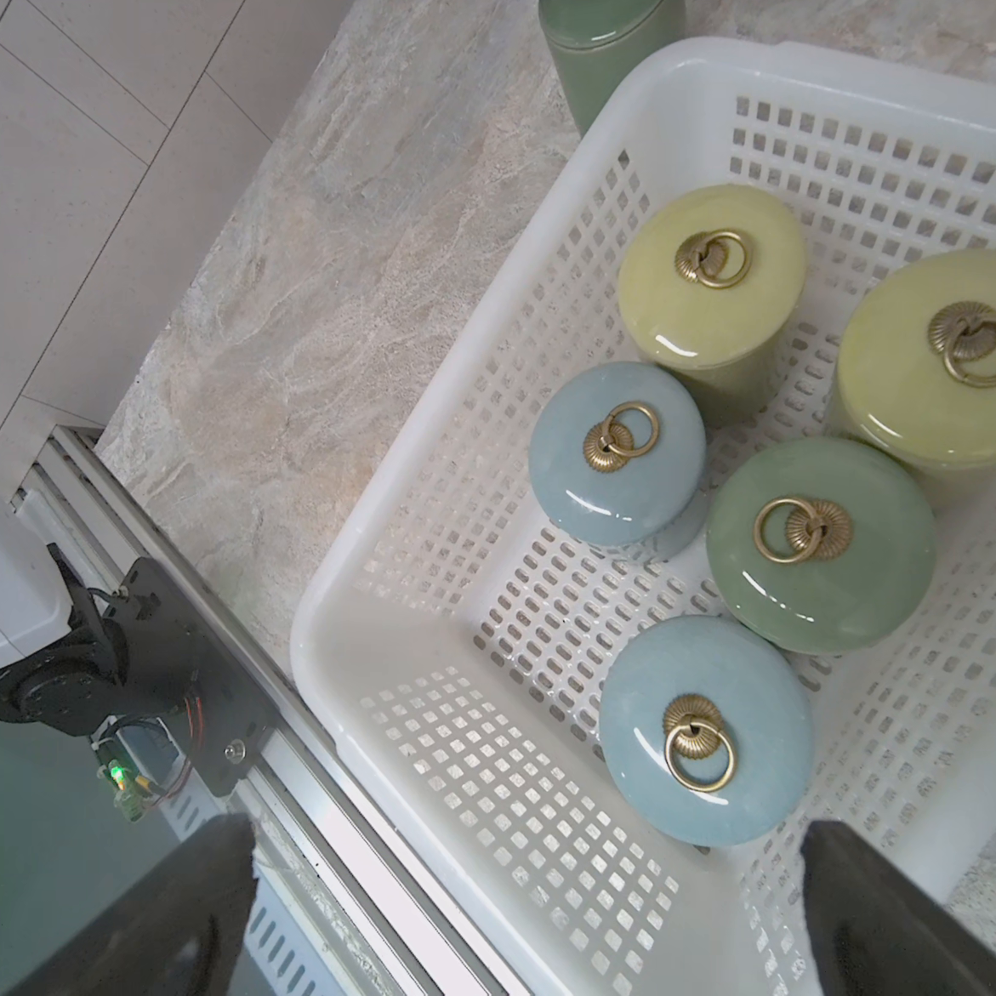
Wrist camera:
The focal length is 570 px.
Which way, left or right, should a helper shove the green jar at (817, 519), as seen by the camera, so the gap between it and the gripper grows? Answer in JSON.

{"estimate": "right"}

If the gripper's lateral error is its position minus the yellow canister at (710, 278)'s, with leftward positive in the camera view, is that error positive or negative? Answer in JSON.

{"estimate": "positive"}

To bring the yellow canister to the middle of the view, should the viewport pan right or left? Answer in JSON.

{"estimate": "right"}

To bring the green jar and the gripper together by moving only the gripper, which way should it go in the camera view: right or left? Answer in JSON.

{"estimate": "right"}

